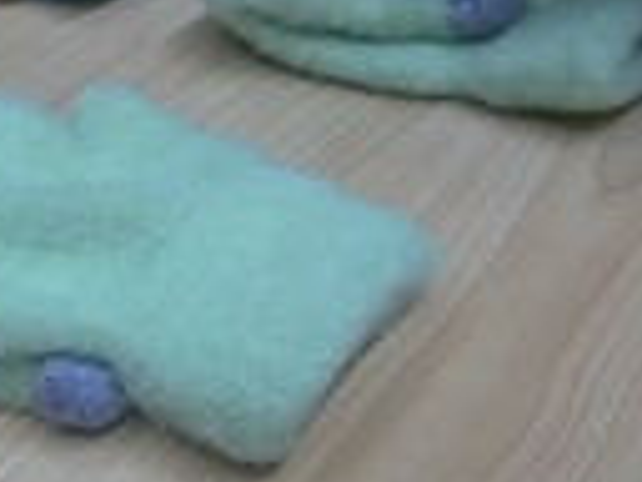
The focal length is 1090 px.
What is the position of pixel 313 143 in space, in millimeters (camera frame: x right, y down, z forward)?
(-3, -22, 257)

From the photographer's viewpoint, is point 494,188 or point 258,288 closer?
point 258,288

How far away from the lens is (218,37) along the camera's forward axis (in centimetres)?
30.2

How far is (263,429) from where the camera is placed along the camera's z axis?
6.50 inches

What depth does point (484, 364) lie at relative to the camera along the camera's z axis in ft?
0.64

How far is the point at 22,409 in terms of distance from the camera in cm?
18.1

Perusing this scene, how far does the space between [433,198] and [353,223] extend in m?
0.04

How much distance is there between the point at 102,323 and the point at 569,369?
0.08 meters

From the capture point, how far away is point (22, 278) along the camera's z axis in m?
0.18

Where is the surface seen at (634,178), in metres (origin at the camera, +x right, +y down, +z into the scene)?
(0.062, -0.012, 0.245)

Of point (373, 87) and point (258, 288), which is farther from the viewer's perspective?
point (373, 87)

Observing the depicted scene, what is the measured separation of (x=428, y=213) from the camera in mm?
233

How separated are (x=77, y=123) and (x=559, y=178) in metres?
0.10

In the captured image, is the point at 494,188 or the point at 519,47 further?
the point at 519,47

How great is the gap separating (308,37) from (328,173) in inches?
1.89

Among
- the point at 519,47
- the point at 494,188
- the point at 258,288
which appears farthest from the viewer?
the point at 519,47

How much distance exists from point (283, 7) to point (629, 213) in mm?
95

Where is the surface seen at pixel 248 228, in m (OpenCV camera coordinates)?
(-0.013, -0.002, 0.194)

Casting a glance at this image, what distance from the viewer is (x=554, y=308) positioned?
208mm

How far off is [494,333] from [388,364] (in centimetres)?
2.0

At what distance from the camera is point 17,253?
188mm

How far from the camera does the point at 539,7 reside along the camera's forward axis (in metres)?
0.27

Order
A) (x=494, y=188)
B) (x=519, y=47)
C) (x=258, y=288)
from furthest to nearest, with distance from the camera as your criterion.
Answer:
(x=519, y=47) → (x=494, y=188) → (x=258, y=288)
